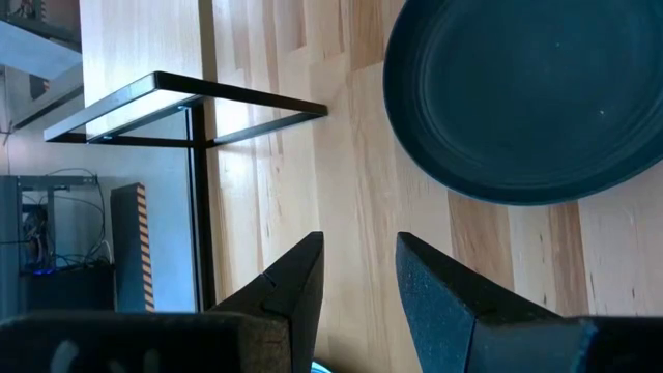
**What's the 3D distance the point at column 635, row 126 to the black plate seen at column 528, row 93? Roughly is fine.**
6cm

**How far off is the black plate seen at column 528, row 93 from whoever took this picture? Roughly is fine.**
24cm

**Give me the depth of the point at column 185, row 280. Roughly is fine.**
199cm

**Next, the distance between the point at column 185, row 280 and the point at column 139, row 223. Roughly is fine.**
62cm

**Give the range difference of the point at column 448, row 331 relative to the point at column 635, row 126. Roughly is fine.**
-13cm

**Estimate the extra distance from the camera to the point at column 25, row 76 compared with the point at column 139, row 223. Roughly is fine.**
127cm

